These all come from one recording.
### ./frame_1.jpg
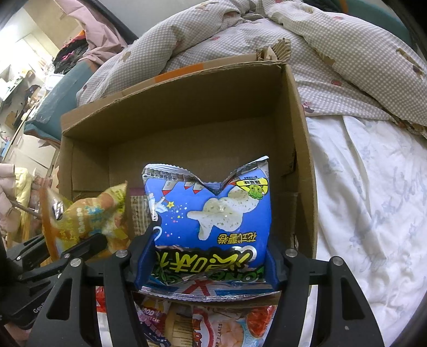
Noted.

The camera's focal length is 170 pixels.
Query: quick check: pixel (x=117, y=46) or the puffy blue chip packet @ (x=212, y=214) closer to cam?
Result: puffy blue chip packet @ (x=212, y=214)
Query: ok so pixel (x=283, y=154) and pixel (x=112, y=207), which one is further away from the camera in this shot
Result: pixel (x=283, y=154)
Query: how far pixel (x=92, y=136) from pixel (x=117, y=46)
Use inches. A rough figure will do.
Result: 36
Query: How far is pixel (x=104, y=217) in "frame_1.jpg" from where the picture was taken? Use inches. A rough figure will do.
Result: 5
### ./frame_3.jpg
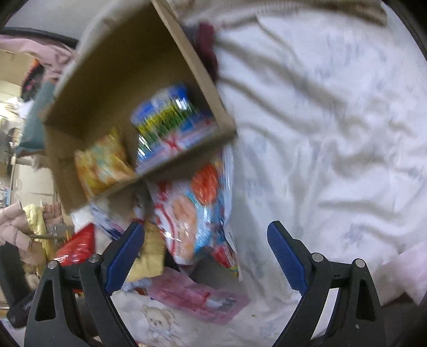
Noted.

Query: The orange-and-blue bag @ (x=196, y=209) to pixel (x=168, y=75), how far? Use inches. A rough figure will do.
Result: 8
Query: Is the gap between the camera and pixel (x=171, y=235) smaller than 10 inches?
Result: yes
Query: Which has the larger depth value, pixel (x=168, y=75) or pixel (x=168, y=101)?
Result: pixel (x=168, y=75)
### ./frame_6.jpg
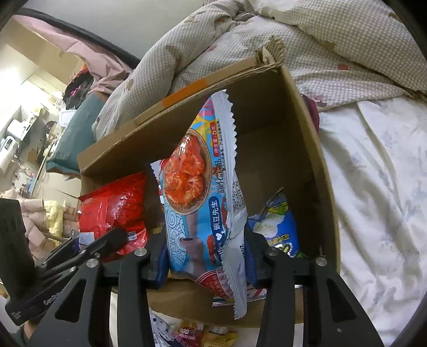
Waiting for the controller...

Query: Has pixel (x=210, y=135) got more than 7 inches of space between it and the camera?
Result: no
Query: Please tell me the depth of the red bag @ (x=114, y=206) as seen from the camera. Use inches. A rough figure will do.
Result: 6
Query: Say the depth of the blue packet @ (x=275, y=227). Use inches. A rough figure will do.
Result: 5
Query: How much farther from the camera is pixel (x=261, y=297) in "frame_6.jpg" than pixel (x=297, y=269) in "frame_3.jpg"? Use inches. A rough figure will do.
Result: 2
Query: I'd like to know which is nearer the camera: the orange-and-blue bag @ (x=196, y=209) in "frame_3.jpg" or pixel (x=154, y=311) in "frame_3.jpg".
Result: orange-and-blue bag @ (x=196, y=209) in "frame_3.jpg"
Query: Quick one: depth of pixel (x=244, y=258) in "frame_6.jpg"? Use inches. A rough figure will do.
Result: 3
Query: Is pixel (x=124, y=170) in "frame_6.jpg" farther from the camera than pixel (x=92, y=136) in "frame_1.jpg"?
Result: yes
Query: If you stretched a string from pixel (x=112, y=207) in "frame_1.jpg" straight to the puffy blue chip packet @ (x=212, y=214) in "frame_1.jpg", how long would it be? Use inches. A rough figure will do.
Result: 4
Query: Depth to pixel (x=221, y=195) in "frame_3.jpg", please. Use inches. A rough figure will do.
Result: 5
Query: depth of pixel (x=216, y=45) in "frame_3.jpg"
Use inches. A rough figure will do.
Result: 8
